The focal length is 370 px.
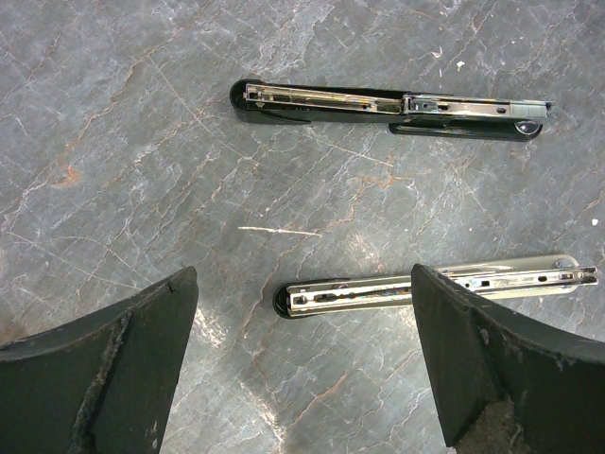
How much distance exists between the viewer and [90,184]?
0.928ft

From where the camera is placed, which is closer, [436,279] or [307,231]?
[436,279]

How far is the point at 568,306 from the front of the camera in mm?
349

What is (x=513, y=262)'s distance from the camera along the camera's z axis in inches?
13.21

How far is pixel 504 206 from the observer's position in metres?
0.344

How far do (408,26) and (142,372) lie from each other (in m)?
0.357

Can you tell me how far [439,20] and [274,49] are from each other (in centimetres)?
16.1

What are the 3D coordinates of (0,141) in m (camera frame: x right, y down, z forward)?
(-0.230, -0.065, 0.274)

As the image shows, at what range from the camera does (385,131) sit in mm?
329

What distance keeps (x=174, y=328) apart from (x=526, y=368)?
0.336 ft

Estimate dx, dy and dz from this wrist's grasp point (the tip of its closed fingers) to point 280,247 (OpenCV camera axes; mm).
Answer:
(-21, -3, 156)

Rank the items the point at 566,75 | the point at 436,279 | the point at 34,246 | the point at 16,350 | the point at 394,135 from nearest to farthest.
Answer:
the point at 16,350 < the point at 436,279 < the point at 34,246 < the point at 394,135 < the point at 566,75

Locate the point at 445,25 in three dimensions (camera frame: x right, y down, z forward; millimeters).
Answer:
(130, -192, 347)

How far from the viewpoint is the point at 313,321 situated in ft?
1.003

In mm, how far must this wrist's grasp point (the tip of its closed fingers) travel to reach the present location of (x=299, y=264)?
158

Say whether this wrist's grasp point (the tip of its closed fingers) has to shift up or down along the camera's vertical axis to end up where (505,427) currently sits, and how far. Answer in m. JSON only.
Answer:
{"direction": "down", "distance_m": 0.024}

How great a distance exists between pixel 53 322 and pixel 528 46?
0.485 meters

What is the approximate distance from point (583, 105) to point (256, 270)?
0.362 m

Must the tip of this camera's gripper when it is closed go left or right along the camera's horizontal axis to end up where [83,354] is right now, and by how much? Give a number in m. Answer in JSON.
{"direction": "left", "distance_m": 0.043}

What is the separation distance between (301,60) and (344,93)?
5.4 cm

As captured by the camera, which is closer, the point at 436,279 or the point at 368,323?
the point at 436,279

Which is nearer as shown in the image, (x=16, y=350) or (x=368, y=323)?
(x=16, y=350)

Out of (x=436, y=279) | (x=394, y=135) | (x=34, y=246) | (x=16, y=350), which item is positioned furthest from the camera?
(x=394, y=135)

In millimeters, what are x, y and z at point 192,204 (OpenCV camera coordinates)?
(-92, -18, 295)

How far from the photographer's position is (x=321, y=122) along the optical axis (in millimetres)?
319

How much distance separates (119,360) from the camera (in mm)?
88

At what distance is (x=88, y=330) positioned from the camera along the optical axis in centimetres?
8.4
